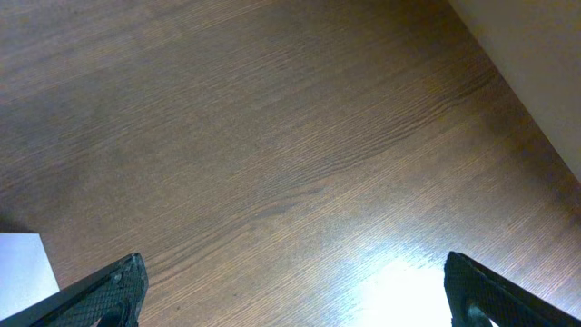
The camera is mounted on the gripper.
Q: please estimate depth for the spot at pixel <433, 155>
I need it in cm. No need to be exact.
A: 42 centimetres
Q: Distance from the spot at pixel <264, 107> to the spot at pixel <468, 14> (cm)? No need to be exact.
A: 39 centimetres
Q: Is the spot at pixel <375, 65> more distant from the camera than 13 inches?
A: yes
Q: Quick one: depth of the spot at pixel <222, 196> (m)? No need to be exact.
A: 0.36 metres
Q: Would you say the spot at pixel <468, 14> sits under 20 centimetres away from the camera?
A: no
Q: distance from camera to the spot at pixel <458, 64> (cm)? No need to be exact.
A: 48 centimetres
